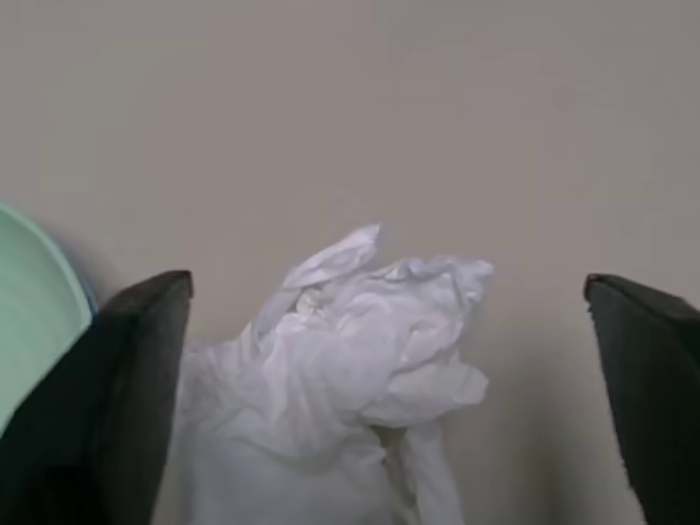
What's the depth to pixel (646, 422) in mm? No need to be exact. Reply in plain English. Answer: Around 100 mm.
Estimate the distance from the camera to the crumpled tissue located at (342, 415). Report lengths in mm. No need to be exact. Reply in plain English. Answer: Depth: 148 mm.
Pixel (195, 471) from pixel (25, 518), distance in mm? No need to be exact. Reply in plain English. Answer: Close to 77 mm.
